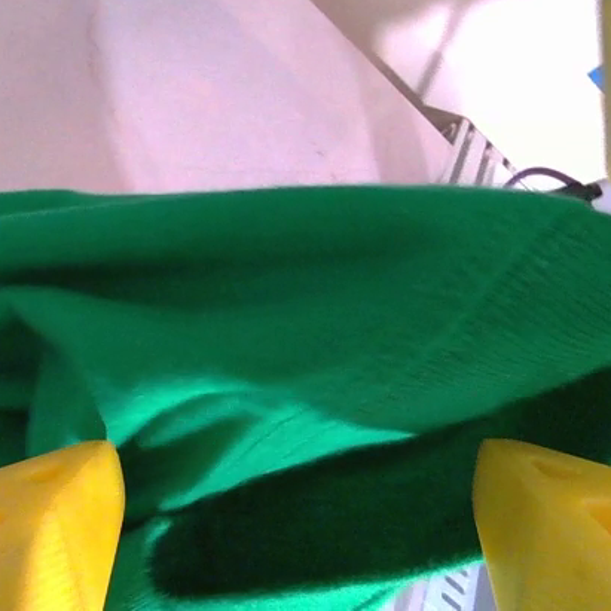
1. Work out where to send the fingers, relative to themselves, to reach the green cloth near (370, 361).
Go 0.4 in right, 0.8 in up and 0.0 in forward.
